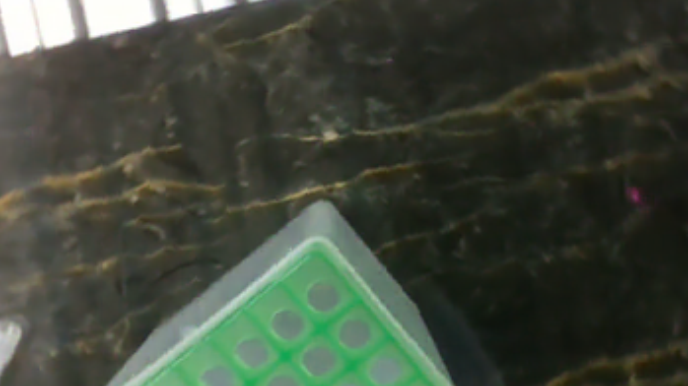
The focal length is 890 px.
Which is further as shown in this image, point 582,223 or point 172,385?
point 582,223

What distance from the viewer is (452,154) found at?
17.26 inches

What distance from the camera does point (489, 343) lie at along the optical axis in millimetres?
452

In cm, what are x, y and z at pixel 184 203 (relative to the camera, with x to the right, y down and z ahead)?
(-8.0, 0.5, 44.2)

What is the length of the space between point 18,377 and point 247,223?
0.14 meters

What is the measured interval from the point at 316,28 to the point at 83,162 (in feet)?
0.43

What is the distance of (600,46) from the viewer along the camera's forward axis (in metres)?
0.43

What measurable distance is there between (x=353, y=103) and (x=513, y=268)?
115 millimetres

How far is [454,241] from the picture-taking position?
444 mm

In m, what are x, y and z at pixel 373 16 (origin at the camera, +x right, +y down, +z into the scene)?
(0.014, -0.085, 0.430)

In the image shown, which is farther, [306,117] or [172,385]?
[306,117]

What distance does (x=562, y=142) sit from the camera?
438mm

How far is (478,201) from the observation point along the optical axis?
442mm

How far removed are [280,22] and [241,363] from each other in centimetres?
18.4

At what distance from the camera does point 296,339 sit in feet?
1.03

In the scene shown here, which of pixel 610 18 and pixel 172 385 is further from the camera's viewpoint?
pixel 610 18

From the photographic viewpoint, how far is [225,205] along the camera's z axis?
44.2cm

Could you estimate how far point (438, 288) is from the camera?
44.8 cm

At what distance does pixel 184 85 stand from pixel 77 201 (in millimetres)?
79

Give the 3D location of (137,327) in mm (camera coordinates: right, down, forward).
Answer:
(-106, 69, 451)

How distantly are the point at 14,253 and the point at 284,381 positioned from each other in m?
0.20

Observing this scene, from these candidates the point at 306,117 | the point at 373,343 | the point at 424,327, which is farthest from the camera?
the point at 306,117

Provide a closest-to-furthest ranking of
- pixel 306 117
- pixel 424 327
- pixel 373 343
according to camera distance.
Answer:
pixel 373 343
pixel 424 327
pixel 306 117
